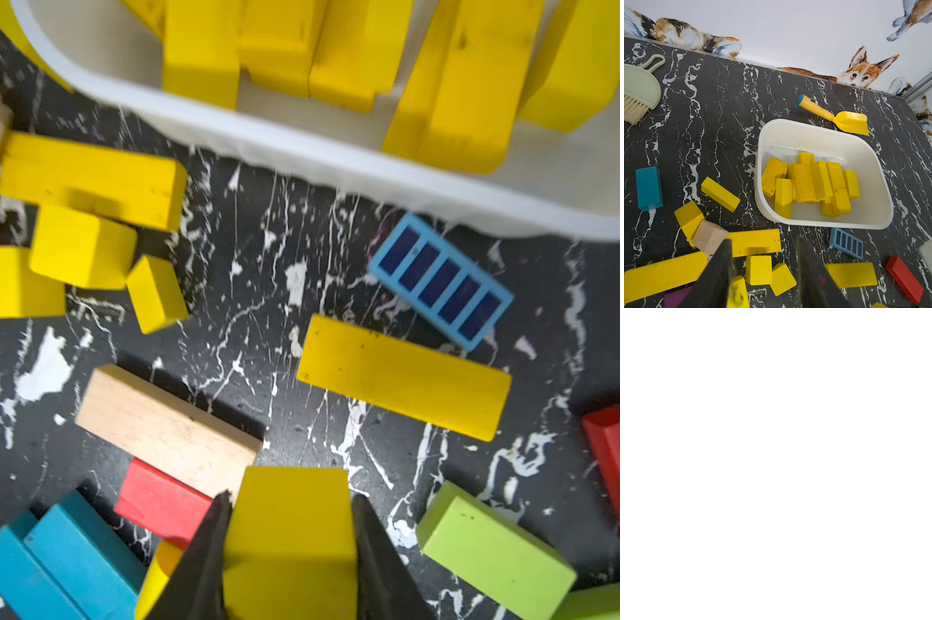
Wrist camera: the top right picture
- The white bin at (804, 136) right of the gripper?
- yes
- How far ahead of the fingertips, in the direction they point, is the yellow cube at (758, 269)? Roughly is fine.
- 0.07 meters or so.
